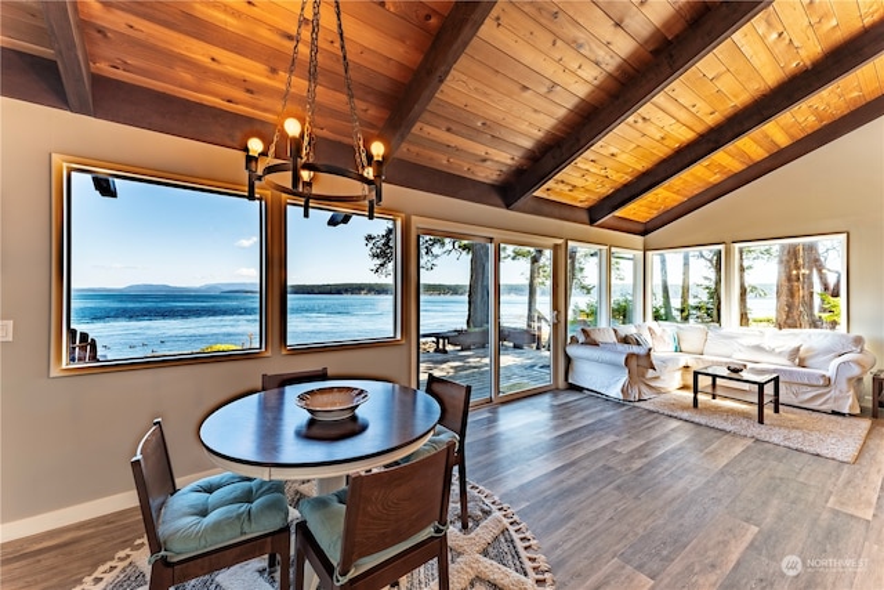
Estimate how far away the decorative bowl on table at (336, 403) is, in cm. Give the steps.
Opposite edges: (296, 404), (367, 400)
Real span: about 34.8 cm
Apparent span = sqrt((367 - 296)^2 + (404 - 400)^2) = 71 px
Focal length: about 370 px
Distance = focal length * real span / apparent span = 370 * 34.8 / 71 = 181.4 cm
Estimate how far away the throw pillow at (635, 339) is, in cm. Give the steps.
Opposite edges: (619, 337), (651, 345)
Real span: about 48.1 cm
Apparent span = sqrt((651 - 619)^2 + (345 - 337)^2) = 33 px
Distance = focal length * real span / apparent span = 370 * 48.1 / 33 = 539.3 cm
